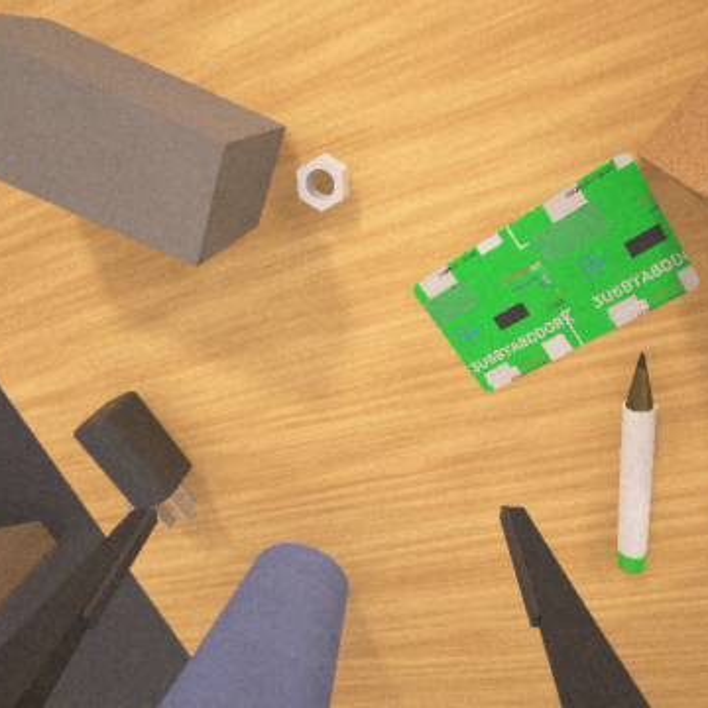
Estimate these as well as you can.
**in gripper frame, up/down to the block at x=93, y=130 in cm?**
up: 9.0 cm

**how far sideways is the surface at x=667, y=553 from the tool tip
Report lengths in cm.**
right: 13.9 cm

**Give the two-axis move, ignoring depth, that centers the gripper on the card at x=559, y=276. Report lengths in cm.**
right: 7.6 cm / up: 4.2 cm

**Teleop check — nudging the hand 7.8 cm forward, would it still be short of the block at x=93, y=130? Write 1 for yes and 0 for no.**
0

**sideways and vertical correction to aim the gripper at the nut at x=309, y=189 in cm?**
left: 1.3 cm / up: 7.1 cm

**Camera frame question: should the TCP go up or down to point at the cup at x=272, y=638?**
down

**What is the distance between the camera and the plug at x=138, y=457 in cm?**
24.4 cm

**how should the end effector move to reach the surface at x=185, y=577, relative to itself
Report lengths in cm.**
left: 9.8 cm / down: 14.2 cm / forward: 13.0 cm

